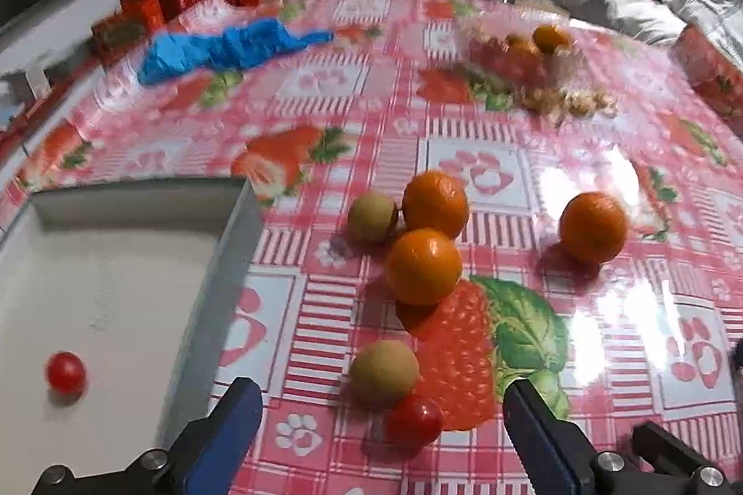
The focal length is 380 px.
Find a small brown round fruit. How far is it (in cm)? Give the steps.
Location: (384, 367)
Opposite edges: (353, 395), (411, 352)
Span in pixels = √((411 - 353)² + (395 - 352)²) = 72 px
True span ≈ 2.9 cm
Distance = focal length · true span / span in pixels = 380 · 2.9 / 72 = 15.3 cm
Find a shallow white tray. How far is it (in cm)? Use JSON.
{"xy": [127, 275], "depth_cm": 19.0}
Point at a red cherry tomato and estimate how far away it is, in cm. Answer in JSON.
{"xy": [415, 421], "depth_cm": 13.4}
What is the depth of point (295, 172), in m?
0.238
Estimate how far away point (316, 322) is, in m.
0.177
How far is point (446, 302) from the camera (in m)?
0.182
